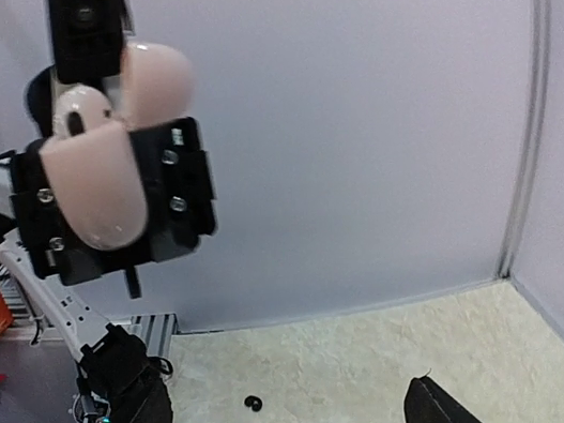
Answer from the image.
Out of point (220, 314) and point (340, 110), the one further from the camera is point (220, 314).
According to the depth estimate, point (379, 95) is 0.544 m from the camera.
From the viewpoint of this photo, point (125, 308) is 0.659 m away.
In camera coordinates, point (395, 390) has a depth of 0.486 m.
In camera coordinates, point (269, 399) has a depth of 0.491 m.
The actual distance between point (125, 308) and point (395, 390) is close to 0.515 m.
